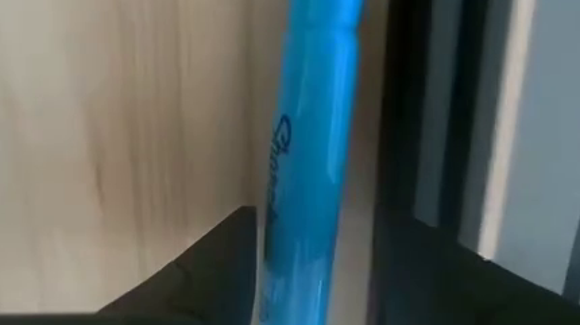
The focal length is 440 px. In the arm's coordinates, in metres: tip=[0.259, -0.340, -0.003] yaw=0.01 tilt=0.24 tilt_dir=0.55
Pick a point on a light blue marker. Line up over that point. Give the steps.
Light blue marker: at (314, 132)
Where the gripper would land: (318, 222)
Error right in the image ≈ -0.006 m
Error up in the image ≈ 0.026 m
Image right, in the arm's axes = (cos(yaw), sin(yaw)) = (cos(0.01), sin(0.01)) = (1.000, 0.010)
Image up, in the arm's axes = (-sin(yaw), cos(yaw)) = (-0.010, 1.000)
Move = error right × image right + error up × image up = -0.006 × (1.000, 0.010) + 0.026 × (-0.010, 1.000) = (-0.006, 0.026) m
New position = tip + move = (0.259, -0.340) + (-0.006, 0.026) = (0.253, -0.314) m
Length of the move = √((-0.006)² + 0.026²) = 0.027 m
Lined up already (within 0.02 m)? 0.027 ≥ 0.02, so no
